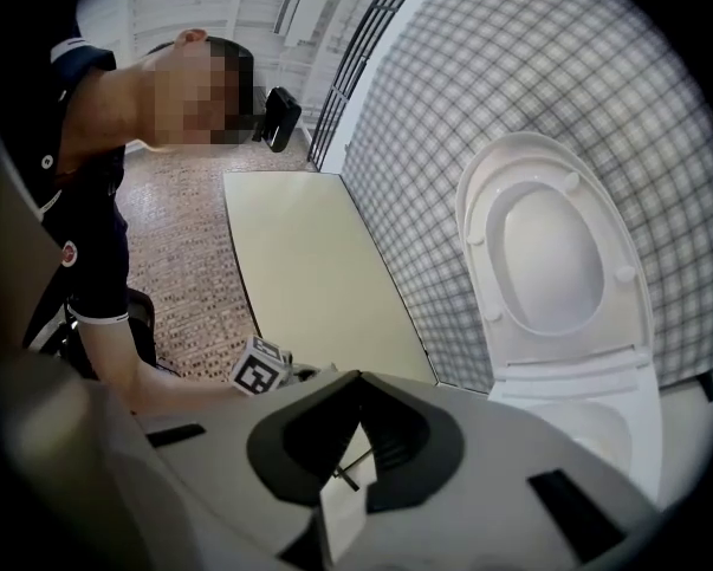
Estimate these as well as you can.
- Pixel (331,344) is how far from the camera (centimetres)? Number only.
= 87.8
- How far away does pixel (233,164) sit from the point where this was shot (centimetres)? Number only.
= 256.5
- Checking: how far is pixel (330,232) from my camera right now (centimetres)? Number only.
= 107.5
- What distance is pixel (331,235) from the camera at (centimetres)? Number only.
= 107.2
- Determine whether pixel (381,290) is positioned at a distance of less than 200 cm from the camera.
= yes
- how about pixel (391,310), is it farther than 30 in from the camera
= yes
